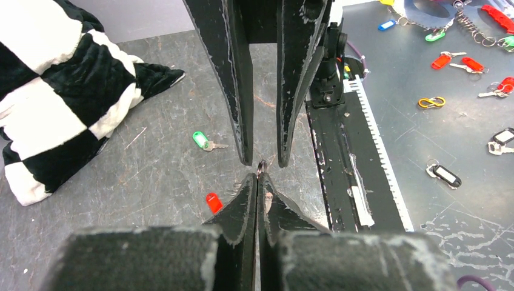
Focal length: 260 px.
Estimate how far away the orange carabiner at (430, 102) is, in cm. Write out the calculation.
Actual span: about 5.6 cm
Opposite edges: (417, 103), (445, 101)
Span in pixels = sqrt((445 - 417)^2 + (103 - 101)^2) = 28 px
Distance = focal length * actual span / span in pixels = 260 * 5.6 / 28 = 52.0 cm
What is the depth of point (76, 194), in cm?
53.7
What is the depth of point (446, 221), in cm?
41.5
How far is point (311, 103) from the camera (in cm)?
57.5
